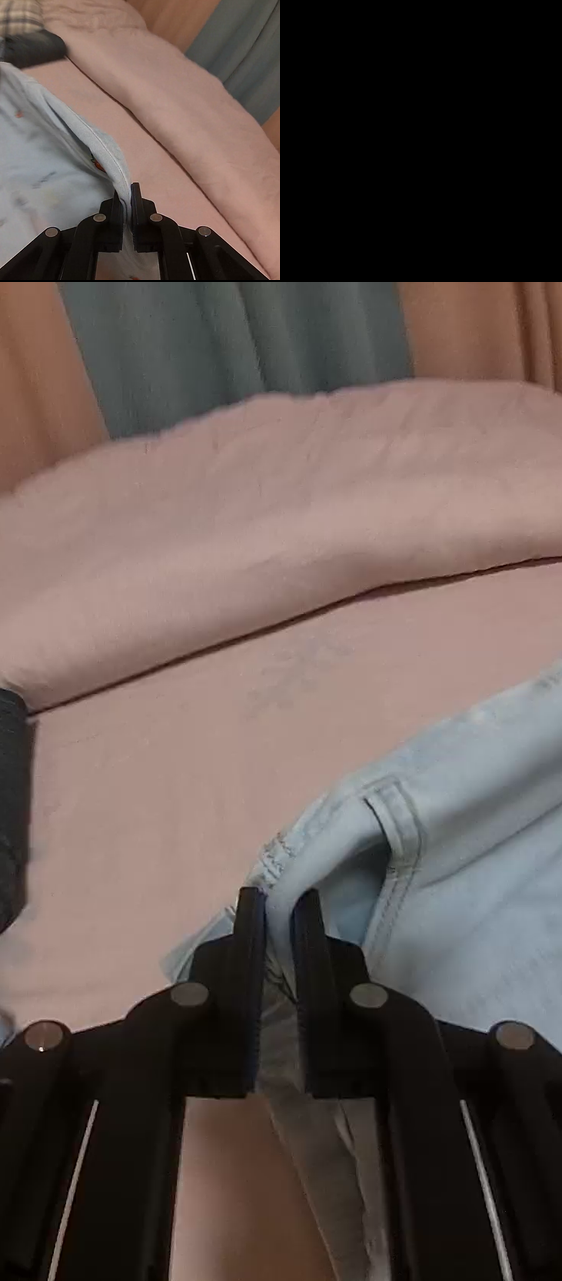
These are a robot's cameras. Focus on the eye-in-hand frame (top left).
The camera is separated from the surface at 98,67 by 42.8 centimetres.
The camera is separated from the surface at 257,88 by 90.3 centimetres.
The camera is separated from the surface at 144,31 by 105.3 centimetres.
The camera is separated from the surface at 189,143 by 36.5 centimetres.
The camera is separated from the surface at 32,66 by 38.9 centimetres.
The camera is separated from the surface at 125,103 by 42.3 centimetres.
